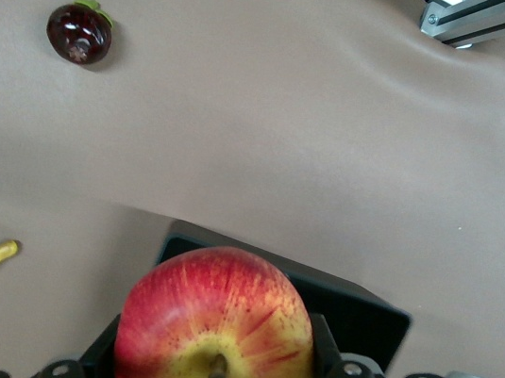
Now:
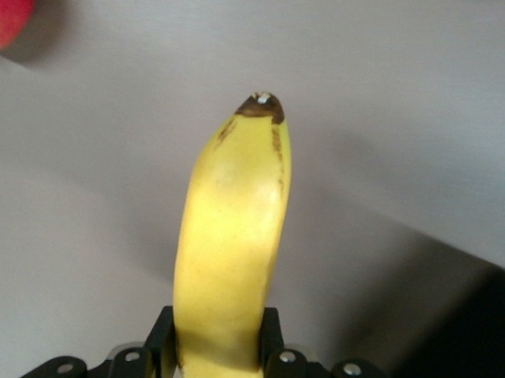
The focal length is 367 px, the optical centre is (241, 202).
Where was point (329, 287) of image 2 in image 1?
[74, 251]
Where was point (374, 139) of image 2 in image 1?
[72, 152]
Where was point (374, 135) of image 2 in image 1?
[71, 149]
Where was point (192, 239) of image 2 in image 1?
out of view
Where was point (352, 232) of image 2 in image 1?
[77, 211]
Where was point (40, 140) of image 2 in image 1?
out of view
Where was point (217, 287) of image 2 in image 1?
out of view
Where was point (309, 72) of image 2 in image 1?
[21, 118]
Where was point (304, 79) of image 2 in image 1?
[19, 123]
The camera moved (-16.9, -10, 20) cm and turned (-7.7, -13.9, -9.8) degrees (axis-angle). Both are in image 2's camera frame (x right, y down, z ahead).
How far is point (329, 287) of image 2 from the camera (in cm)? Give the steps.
In image 1: (74, 251)
Lens distortion: small
Without the rotation = (74, 251) rotated by (7.7, 13.9, 9.8) degrees = (171, 180)
Parallax in x = 171 - 329 = -158 px
Pixels from centre = 171 - 241 = -70 px
Depth = (focal length × move right - pixels from centre × move ahead) / parallax = (367 × (-16.9) - (-70) × 20) / (-158) = (-6202.3 - (-1400)) / (-158) = -4802.3 / (-158) = 30.4 cm
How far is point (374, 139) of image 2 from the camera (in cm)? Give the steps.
In image 1: (72, 152)
Lens distortion: small
Without the rotation = (72, 152) rotated by (7.7, 13.9, 9.8) degrees = (181, 86)
Parallax in x = 181 - 374 = -193 px
Pixels from centre = 181 - 241 = -60 px
Depth = (focal length × move right - pixels from centre × move ahead) / parallax = (367 × (-16.9) - (-60) × 20) / (-193) = (-6202.3 - (-1200)) / (-193) = -5002.3 / (-193) = 25.9 cm
